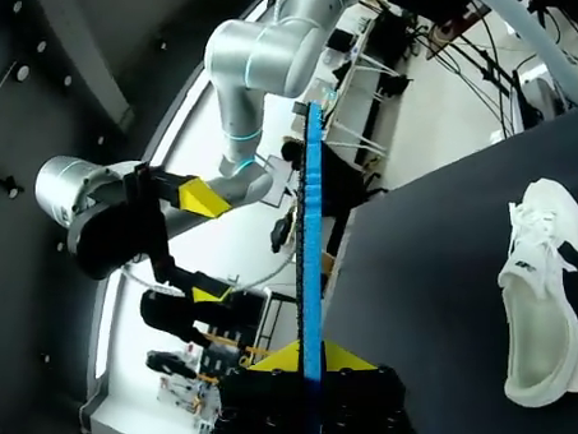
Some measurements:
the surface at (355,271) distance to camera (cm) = 86.2
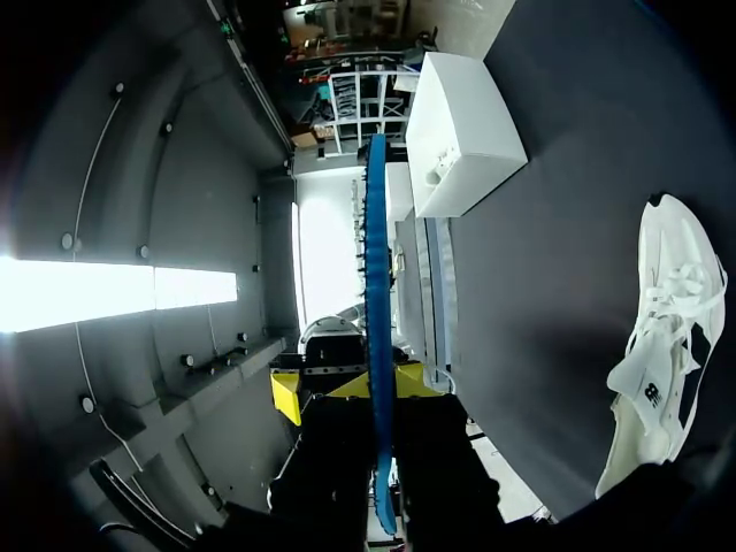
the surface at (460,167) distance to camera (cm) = 37.6
